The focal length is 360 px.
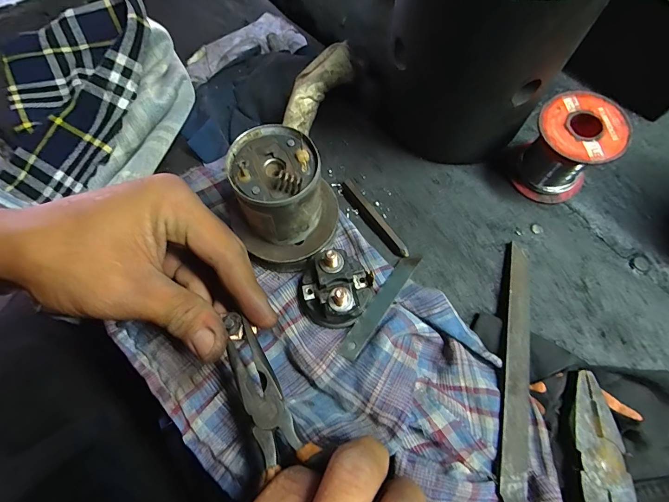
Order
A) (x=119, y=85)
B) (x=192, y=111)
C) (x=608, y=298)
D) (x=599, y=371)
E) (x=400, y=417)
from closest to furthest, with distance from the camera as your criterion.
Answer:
(x=400, y=417) < (x=599, y=371) < (x=608, y=298) < (x=119, y=85) < (x=192, y=111)

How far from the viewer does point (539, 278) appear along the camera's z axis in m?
0.240

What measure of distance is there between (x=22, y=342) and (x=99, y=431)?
0.150 m

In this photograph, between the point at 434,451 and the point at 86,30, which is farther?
the point at 86,30

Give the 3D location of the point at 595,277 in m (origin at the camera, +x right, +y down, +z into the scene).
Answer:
(0.176, 0.018, 0.242)

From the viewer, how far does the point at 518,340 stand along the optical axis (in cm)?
21.7

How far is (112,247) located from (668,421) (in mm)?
307

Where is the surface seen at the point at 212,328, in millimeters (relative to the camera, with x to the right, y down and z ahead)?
(-65, 41, 189)

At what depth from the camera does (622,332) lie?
22.8 centimetres

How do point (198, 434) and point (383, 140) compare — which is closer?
point (198, 434)

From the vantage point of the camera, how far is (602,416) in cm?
19.7

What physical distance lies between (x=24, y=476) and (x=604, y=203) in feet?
1.790

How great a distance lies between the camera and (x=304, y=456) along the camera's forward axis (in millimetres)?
163

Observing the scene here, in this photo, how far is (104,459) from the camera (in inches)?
14.34

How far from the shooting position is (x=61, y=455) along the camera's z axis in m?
0.350

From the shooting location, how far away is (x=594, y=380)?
0.671 ft

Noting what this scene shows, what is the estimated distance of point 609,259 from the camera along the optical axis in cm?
24.7

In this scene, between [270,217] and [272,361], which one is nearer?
[270,217]

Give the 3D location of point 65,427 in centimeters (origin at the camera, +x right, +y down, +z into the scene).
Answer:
(-27.3, 17.9, 36.3)

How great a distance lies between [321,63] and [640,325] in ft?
0.910

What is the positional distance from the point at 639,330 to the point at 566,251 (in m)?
0.064

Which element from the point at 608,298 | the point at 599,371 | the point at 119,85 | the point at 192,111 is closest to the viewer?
the point at 599,371

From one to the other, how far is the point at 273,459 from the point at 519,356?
0.494 feet
